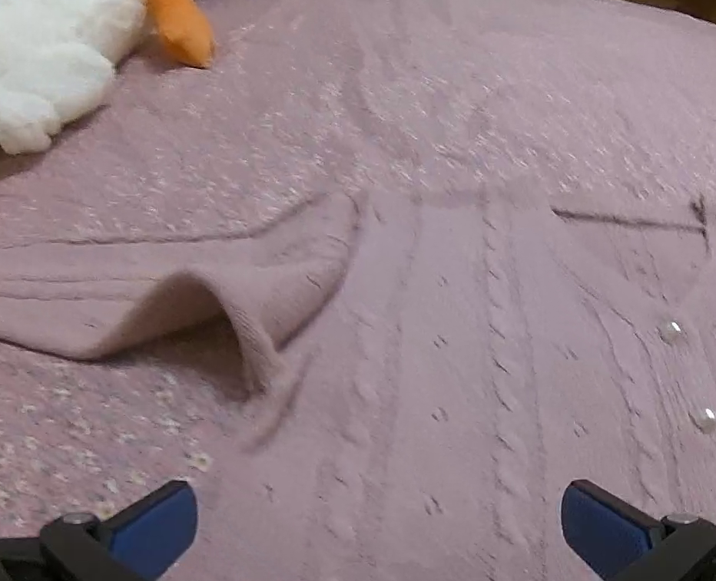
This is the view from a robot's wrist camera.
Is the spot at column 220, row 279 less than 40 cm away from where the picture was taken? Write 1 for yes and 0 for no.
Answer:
1
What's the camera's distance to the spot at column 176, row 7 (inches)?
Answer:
28.3 in.
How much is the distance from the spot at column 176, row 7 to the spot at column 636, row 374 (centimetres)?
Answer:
75.1 cm.
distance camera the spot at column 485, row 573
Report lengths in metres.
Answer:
0.201 m.
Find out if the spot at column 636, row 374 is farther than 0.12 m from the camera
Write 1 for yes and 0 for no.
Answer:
1
